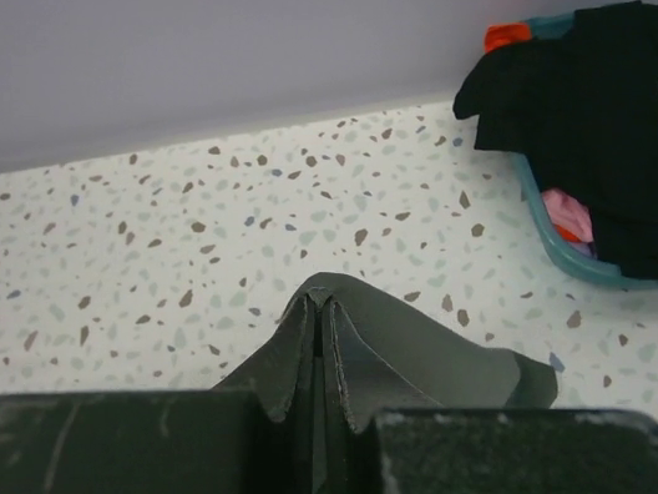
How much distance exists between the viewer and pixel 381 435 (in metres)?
0.034

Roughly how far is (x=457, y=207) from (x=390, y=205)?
8.3 centimetres

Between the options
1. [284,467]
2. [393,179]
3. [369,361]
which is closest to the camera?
[284,467]

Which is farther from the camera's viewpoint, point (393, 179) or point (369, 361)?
point (393, 179)

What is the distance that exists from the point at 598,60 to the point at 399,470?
2.102 ft

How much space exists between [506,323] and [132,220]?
501 millimetres

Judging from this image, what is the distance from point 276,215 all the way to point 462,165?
251 mm

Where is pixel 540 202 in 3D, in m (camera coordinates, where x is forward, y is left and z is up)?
(0.504, -0.216, 0.045)

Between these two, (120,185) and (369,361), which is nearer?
(369,361)

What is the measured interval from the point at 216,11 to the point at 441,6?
0.875 ft

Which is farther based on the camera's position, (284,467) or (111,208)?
(111,208)

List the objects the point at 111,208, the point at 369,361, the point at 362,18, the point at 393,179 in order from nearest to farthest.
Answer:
the point at 369,361, the point at 362,18, the point at 393,179, the point at 111,208

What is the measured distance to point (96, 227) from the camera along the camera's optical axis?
2.228 feet

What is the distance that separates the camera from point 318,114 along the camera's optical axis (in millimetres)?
711

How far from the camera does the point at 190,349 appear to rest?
0.573m

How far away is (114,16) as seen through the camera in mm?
565

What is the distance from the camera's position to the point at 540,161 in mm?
535

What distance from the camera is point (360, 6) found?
0.578 metres

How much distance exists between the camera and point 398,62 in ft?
2.144

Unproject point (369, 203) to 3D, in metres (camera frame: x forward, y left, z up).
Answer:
(0.631, -0.052, 0.055)

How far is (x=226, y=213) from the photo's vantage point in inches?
25.86

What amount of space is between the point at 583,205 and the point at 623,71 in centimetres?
15.6

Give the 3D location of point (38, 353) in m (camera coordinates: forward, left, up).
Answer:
(0.600, 0.363, -0.133)
